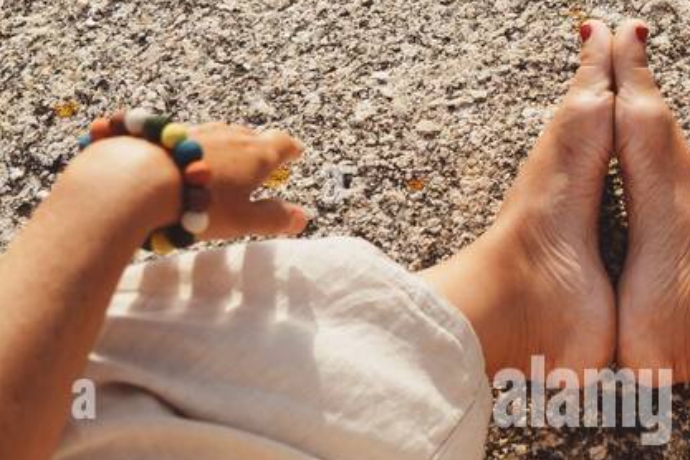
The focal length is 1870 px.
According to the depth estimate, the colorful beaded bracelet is 926mm from the camera.
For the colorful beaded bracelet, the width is 61mm.
